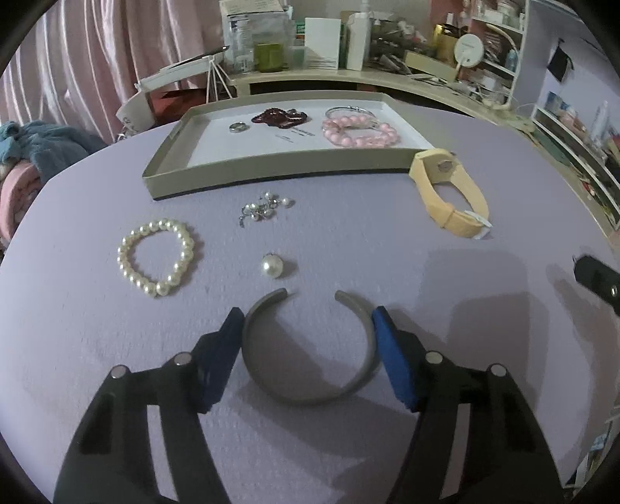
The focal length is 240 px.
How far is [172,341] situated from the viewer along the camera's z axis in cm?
11.4

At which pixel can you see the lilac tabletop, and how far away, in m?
(387, 240), 0.158 m

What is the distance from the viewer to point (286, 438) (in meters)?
0.088

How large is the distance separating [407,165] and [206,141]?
0.756 ft

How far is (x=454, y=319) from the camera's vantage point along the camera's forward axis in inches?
4.81

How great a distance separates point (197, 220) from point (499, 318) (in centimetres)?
23.2

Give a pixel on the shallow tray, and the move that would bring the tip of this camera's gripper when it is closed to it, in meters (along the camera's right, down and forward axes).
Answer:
[271, 170], offset (-0.031, -0.103, 0.057)

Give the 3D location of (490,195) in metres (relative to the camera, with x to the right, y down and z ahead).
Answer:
(0.196, -0.063, 0.198)

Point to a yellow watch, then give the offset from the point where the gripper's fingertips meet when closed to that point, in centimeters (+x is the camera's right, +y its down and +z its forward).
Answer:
[449, 191], offset (13.5, -9.4, 6.4)

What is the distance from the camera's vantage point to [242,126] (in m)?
0.261

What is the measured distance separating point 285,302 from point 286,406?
0.057 metres

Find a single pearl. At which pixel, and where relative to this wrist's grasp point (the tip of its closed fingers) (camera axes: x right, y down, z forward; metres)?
(272, 266), offset (-0.021, -0.028, 0.006)

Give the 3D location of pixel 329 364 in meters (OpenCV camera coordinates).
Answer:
(0.010, 0.056, 0.111)

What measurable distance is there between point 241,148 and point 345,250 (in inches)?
6.58

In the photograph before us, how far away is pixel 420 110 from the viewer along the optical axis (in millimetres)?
340

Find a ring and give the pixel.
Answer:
(237, 126)

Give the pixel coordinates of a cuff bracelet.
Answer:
[310,349]

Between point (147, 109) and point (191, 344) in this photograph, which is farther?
point (147, 109)

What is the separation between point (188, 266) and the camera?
0.144 metres

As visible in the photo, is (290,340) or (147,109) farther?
(147,109)

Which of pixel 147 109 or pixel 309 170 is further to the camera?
pixel 147 109

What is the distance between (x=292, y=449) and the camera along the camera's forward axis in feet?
0.277

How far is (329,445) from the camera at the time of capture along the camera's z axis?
0.086 metres
